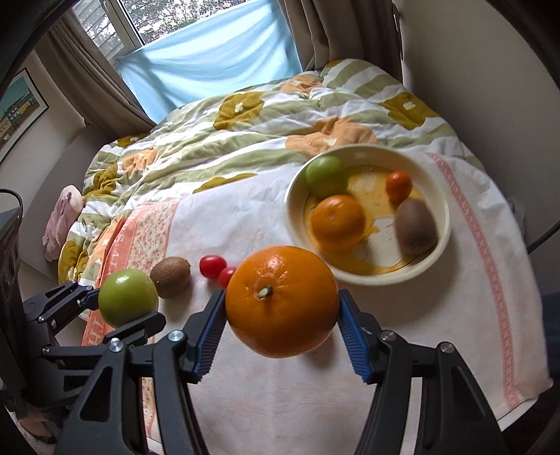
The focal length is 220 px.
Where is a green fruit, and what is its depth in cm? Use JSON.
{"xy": [127, 294], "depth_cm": 12.3}
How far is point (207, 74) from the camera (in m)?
1.04
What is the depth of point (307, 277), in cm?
9.5
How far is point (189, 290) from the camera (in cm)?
26.5
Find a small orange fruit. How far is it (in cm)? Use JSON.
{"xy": [282, 307], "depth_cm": 8.8}
